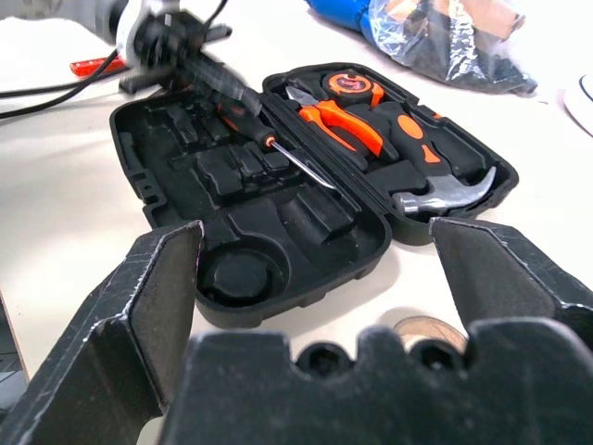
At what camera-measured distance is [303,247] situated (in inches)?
9.66

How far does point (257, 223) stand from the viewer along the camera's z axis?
0.818 feet

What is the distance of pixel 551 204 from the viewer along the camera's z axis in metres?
0.34

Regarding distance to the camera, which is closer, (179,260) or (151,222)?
(179,260)

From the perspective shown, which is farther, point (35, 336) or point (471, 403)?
point (35, 336)

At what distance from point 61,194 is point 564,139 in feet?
1.76

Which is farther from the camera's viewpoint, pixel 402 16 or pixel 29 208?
pixel 402 16

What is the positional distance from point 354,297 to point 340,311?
15 millimetres

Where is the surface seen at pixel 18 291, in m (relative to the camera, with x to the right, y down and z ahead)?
(-0.166, 0.043, 0.220)

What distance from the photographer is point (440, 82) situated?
0.51 metres

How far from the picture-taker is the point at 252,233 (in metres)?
0.24

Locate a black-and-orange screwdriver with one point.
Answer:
(243, 112)

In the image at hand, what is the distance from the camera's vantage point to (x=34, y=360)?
0.636 ft

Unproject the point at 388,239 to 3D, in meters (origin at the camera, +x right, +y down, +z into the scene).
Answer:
(0.064, 0.012, 0.242)

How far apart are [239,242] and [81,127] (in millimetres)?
213

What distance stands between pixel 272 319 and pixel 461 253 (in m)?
0.16

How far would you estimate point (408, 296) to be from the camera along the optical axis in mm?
245

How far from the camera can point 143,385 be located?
0.06m
